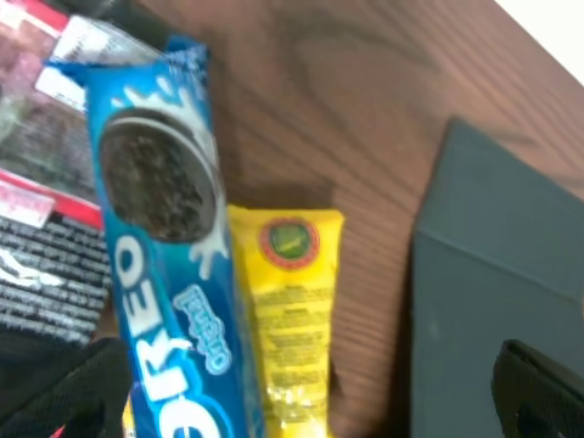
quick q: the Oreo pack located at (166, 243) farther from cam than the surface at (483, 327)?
No.
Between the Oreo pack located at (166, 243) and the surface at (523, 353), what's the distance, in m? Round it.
0.11
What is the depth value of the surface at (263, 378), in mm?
176
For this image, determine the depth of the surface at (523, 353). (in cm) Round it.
8
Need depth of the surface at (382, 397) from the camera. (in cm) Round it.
25
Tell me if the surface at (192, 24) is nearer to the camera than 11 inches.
Yes.
